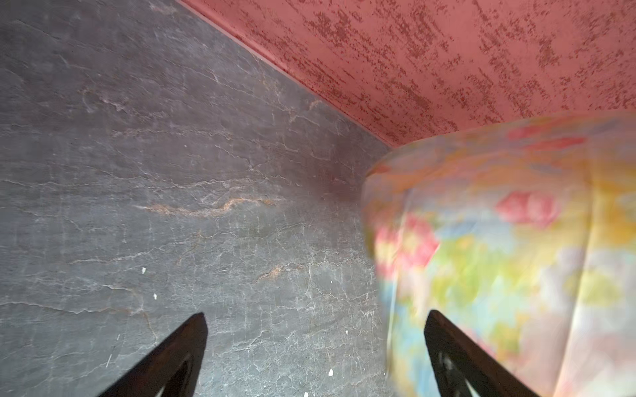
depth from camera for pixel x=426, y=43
~395 mm

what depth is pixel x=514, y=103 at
~486 mm

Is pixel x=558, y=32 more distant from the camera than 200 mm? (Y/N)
Y

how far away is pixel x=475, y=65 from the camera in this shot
~420 mm

